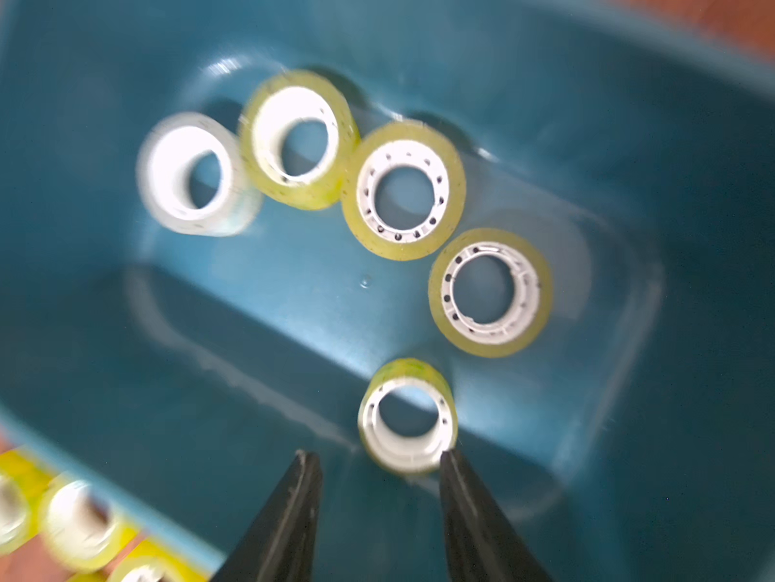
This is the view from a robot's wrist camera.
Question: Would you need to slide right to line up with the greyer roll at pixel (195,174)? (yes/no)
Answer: no

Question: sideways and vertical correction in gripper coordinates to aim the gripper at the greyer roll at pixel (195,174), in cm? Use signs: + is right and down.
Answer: [-8.9, -6.4]

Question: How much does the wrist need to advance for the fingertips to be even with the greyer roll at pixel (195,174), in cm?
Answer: 9.2

